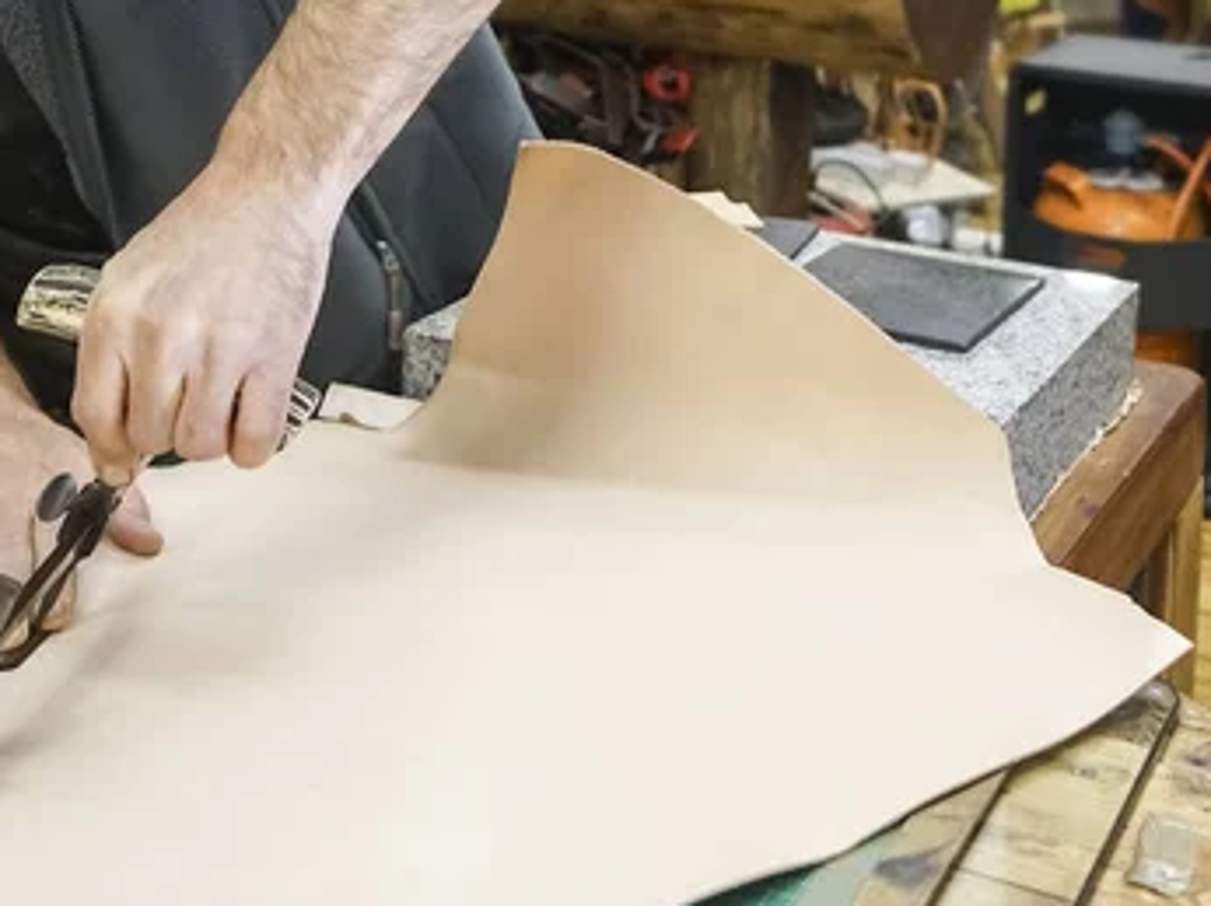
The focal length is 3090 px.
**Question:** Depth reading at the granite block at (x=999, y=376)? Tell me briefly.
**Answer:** Depth: 153 centimetres.

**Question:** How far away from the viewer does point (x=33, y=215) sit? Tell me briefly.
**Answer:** I'd estimate 178 centimetres.

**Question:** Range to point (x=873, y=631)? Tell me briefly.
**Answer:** About 134 centimetres from the camera.

